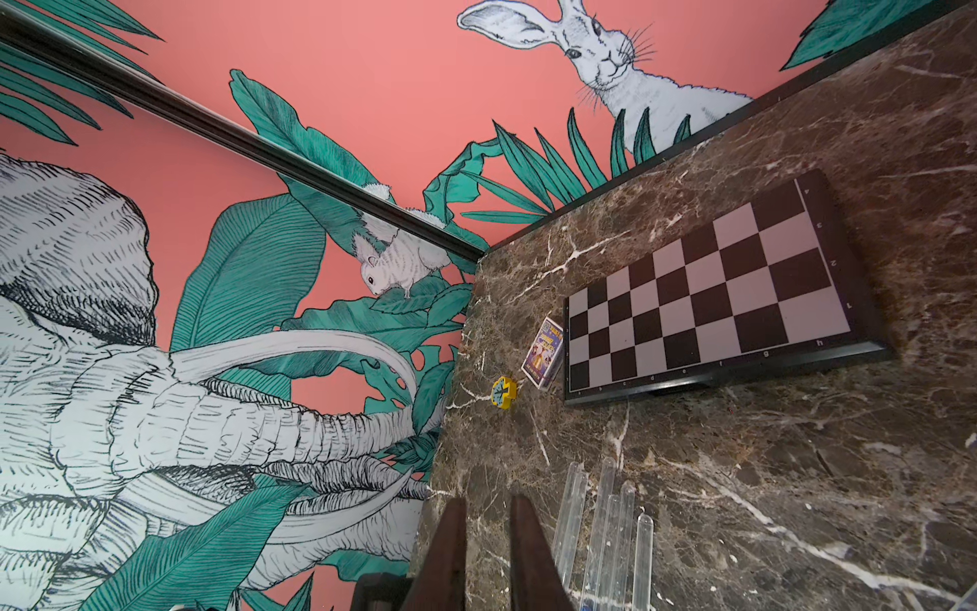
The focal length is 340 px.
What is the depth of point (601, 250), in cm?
49.7
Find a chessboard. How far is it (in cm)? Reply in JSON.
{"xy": [748, 300], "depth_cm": 28.6}
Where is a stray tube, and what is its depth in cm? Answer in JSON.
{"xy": [646, 527], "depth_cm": 32.7}
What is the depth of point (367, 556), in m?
0.708
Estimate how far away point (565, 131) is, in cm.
49.6
